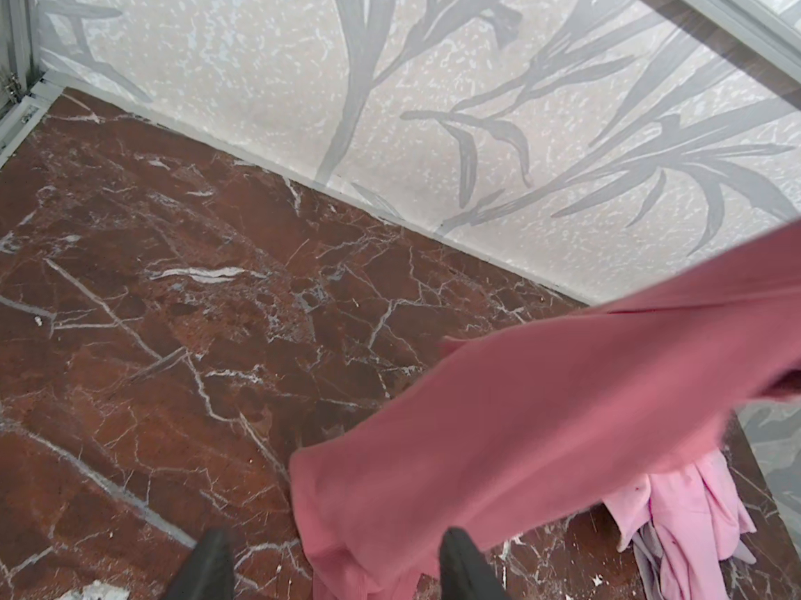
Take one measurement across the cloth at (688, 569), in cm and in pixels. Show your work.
Actual size ≈ 11.9 cm
Edge pixels: (644, 588), (742, 546)
Size in pixels = √((742 − 644)² + (588 − 546)²) = 107 px
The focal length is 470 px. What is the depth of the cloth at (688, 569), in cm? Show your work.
Depth = focal length × actual size ÷ size in pixels = 470 × 11.9 ÷ 107 = 52.3 cm
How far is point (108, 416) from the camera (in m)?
0.391
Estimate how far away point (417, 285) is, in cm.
63.2
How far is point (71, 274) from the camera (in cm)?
44.3
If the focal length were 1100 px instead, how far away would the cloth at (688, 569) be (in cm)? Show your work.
Depth = focal length × actual size ÷ size in pixels = 1100 × 11.9 ÷ 107 = 122.3 cm
